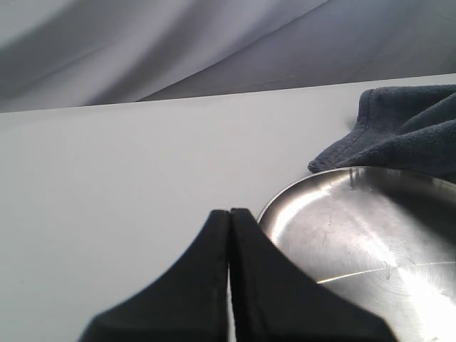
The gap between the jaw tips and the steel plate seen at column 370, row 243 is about 0.248 m.
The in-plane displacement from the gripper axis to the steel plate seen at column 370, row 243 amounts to 0.131 m to the right and 0.118 m down.
